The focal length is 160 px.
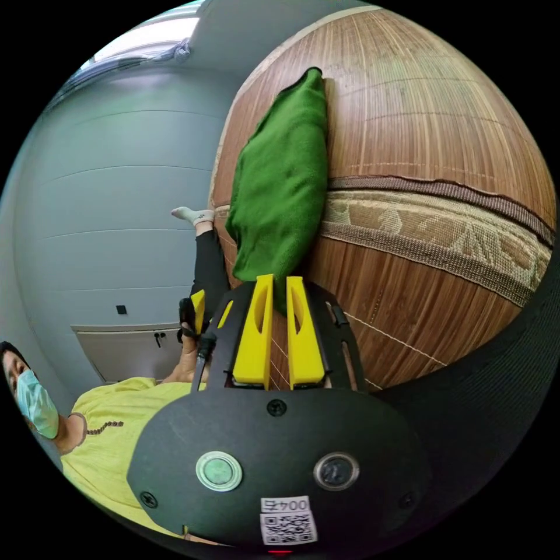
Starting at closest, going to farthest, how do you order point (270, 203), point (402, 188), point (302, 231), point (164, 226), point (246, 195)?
point (402, 188)
point (302, 231)
point (270, 203)
point (246, 195)
point (164, 226)

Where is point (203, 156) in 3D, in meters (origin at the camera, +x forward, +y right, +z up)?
(0.969, -0.584, 1.000)

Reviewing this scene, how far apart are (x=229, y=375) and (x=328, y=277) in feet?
0.46

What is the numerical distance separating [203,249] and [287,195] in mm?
515

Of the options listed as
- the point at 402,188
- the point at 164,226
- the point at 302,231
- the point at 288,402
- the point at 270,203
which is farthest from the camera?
the point at 164,226

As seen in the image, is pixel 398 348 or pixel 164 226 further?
pixel 164 226

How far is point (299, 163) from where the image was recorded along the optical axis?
5.70 inches

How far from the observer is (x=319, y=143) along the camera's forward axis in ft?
0.45

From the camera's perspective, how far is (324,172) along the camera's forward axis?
144mm

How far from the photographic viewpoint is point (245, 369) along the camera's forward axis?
0.06m

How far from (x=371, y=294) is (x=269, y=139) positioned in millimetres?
244

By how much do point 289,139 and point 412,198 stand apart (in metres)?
0.15

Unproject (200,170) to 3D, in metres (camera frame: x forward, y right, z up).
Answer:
(1.014, -0.607, 0.890)

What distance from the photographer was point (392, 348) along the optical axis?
115mm

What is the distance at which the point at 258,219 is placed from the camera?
0.719 ft

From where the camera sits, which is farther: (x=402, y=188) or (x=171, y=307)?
(x=171, y=307)

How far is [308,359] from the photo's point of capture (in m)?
0.07

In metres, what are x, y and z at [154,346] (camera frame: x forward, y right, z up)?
(1.342, -1.285, -0.660)

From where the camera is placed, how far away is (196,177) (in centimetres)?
102.9

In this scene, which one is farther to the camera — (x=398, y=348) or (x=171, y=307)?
(x=171, y=307)

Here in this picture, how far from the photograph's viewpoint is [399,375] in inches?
4.27

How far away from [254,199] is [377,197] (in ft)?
0.58

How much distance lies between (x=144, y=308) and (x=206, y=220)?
1.16 metres
